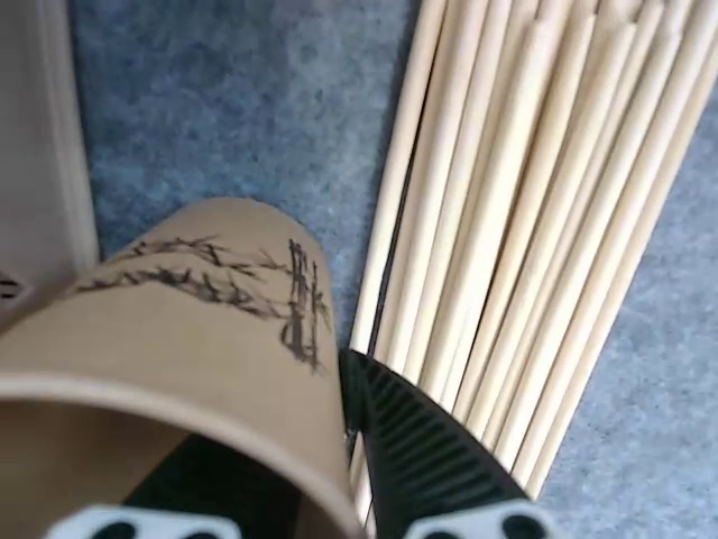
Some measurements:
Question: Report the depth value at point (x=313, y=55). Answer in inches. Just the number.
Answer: 4.9

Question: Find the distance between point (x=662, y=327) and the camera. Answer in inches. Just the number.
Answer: 6.2

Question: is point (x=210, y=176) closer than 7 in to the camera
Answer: Yes

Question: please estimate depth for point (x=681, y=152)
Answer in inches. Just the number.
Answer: 5.4

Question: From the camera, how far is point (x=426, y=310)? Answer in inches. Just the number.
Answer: 5.9

